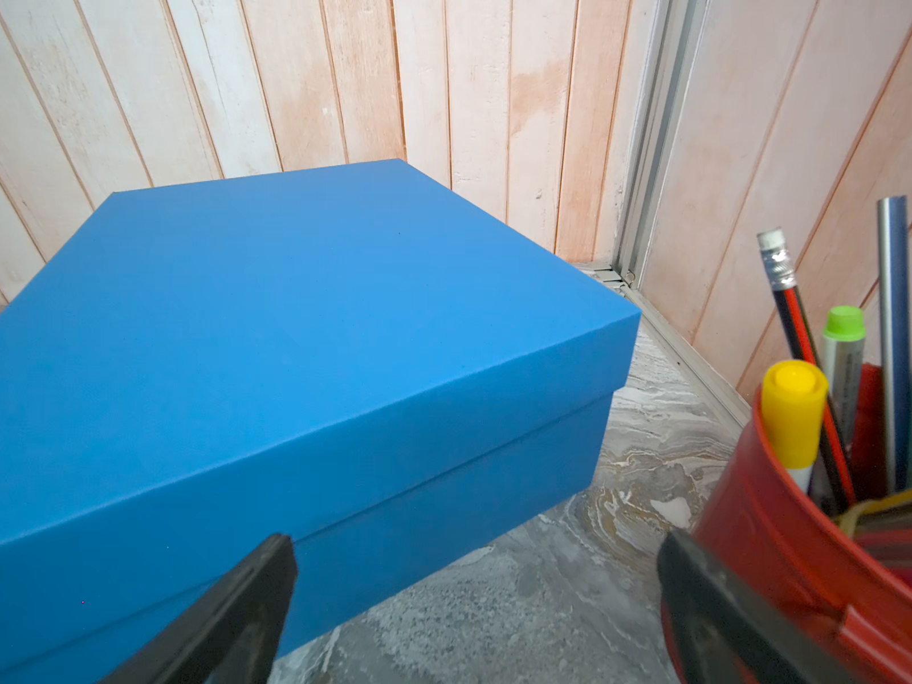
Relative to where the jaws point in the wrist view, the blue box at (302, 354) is 1.8 centimeters up.
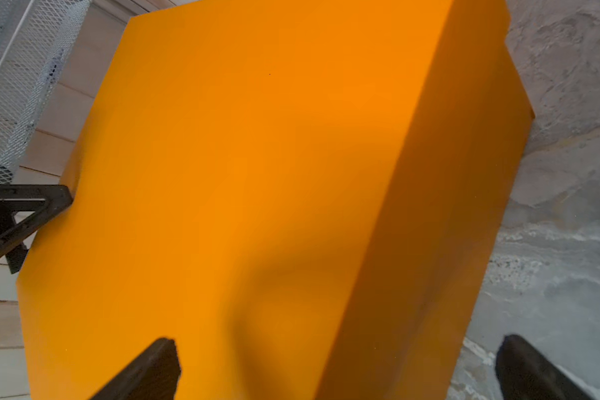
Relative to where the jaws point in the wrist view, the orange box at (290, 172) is 3.5 centimeters up.
